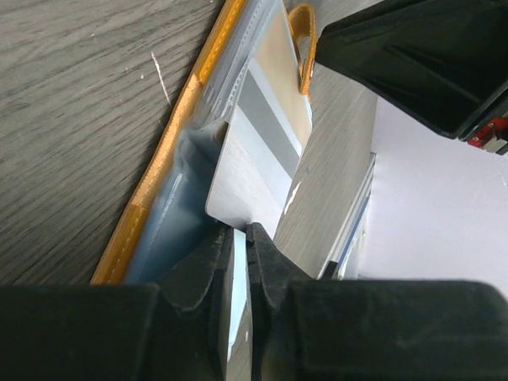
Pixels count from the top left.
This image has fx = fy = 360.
Question: Sliding the credit card located at column 256, row 146 straight sideways in the image until it meets the orange wallet located at column 165, row 154, which direction would it travel: right or left?
Answer: left

Question: Which edge of the image, left or right, should be trimmed inward to remove the orange wallet located at column 165, row 154 while keeping the credit card located at column 256, row 146?
Answer: left

